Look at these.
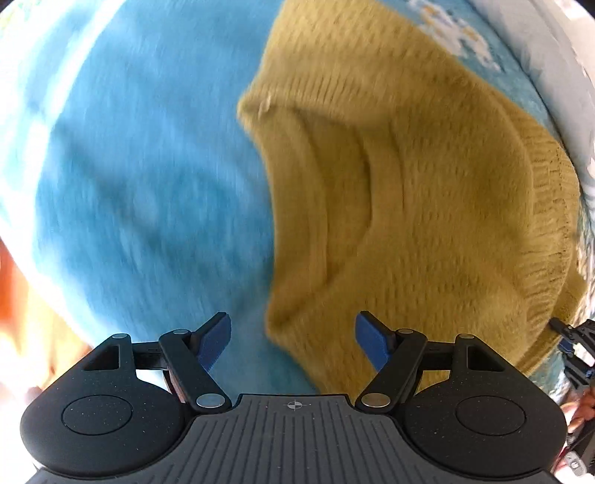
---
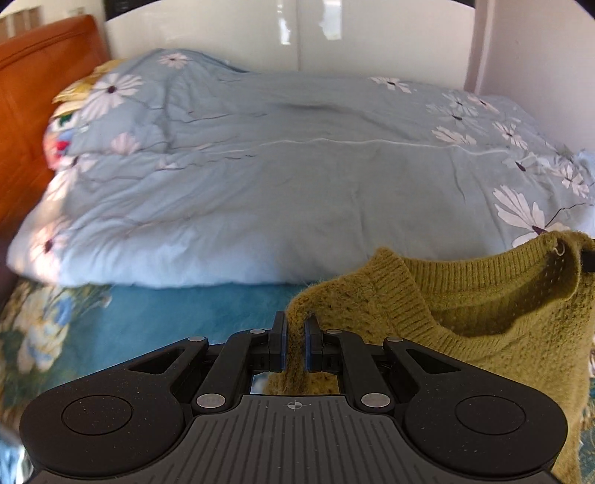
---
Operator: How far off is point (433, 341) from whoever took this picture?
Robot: 158mm
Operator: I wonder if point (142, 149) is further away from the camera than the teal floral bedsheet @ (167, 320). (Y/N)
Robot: Y
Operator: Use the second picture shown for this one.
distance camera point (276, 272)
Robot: 380mm
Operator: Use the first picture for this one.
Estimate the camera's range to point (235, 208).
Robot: 180mm
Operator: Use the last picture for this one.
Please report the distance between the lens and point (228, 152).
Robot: 548mm
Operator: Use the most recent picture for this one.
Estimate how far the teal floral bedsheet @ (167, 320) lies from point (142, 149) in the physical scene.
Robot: 462mm
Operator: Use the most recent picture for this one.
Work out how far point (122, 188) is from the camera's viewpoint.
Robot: 476mm
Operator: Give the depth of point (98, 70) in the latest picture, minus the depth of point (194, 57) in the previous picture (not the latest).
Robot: 493mm
